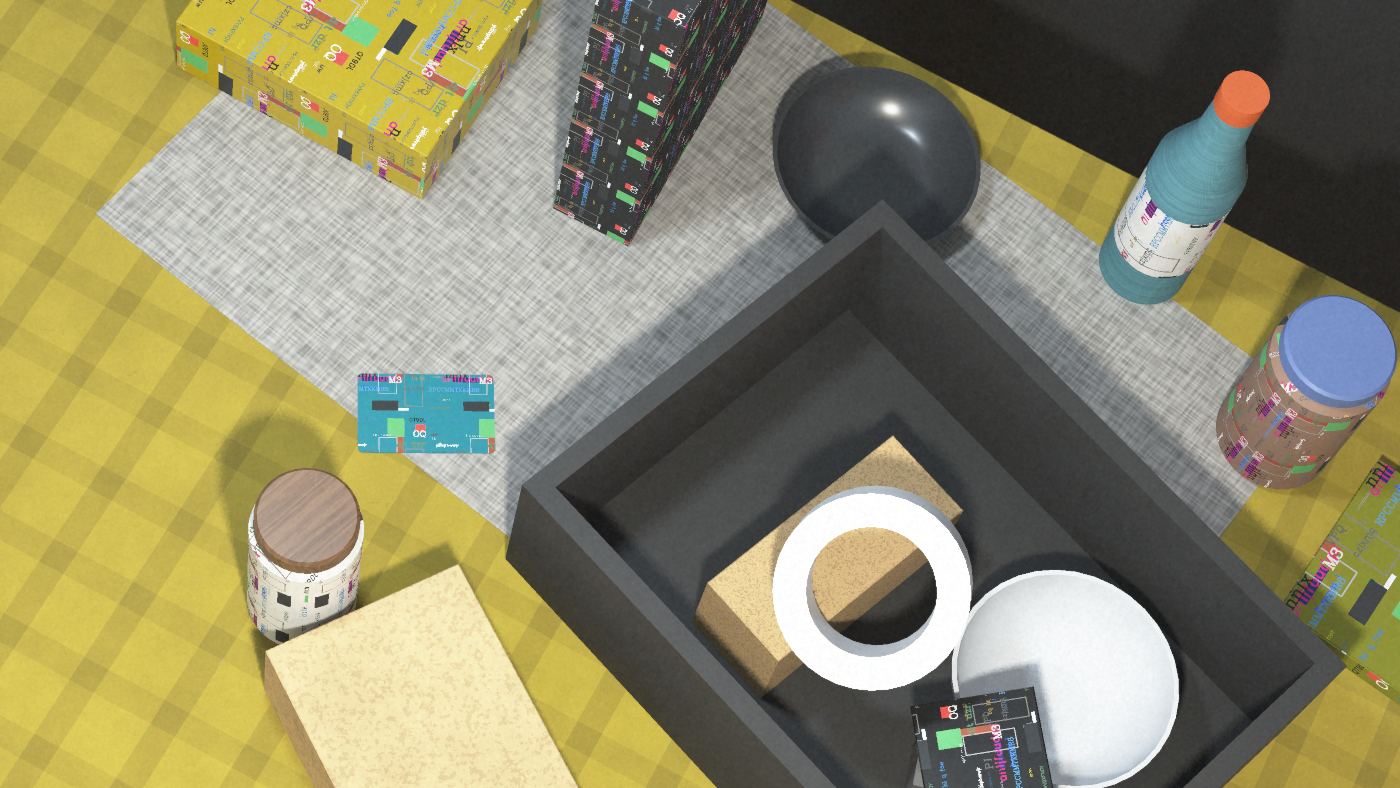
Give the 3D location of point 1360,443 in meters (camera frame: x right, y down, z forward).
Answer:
(0.434, 0.033, 2.031)

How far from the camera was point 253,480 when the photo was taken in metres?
1.912

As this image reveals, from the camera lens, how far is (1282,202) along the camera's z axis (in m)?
2.511

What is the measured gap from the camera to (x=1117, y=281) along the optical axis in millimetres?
2040

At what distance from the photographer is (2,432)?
6.240 ft

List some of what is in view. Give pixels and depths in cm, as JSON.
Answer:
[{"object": "bottle", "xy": [1183, 195], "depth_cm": 192.2}, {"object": "bowl", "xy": [876, 152], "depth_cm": 206.5}]

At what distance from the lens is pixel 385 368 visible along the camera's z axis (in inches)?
76.96

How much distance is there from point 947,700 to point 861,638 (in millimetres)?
107

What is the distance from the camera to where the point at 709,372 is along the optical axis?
1.869 m

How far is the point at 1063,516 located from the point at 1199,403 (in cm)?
13.7

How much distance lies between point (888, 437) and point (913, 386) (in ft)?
0.134

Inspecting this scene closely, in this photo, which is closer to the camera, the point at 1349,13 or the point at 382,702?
the point at 382,702

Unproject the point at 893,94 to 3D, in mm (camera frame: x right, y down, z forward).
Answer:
(130, -201, 2068)

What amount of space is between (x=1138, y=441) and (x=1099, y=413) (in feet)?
0.102

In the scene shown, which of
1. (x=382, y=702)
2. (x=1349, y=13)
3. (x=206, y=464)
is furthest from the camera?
(x=1349, y=13)

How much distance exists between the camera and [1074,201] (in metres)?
2.076

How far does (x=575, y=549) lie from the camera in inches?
70.98
